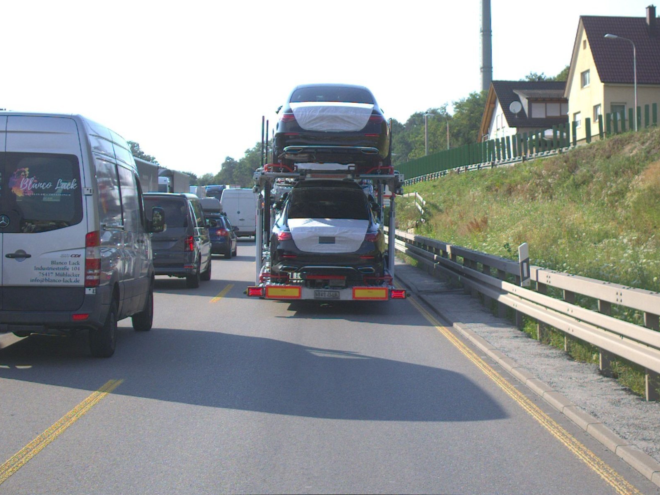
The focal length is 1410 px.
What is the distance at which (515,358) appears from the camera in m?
15.5

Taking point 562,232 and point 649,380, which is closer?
point 649,380

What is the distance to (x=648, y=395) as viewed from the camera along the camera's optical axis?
12.6 meters

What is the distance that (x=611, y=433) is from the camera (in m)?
10.2

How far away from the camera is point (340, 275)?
23.5 m

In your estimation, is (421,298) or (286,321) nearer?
(286,321)

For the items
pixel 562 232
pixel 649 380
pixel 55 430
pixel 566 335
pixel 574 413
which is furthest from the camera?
pixel 562 232

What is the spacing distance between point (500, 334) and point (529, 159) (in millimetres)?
57504

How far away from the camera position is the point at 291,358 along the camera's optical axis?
16.0 meters

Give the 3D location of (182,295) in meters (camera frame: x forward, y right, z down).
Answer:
(26.99, -2.82, 0.90)

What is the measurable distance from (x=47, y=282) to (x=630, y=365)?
5.70 metres

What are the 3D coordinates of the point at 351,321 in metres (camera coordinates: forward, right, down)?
(21.65, 0.33, 1.12)

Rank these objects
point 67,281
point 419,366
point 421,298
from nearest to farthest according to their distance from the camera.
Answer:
1. point 67,281
2. point 419,366
3. point 421,298

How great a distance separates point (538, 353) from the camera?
16.0m

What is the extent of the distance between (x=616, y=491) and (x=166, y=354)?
28.3 feet

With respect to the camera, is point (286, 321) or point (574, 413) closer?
point (574, 413)

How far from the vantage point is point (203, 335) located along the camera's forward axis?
18.6 metres

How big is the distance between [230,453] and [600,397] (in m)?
3.95

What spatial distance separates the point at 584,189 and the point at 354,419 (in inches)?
1853

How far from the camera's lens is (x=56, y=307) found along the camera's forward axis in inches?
552

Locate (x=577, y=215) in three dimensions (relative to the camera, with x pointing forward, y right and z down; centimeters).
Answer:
(4771, 836, -107)

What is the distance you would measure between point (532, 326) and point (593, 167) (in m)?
41.4

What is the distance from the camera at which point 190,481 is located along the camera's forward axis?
841cm
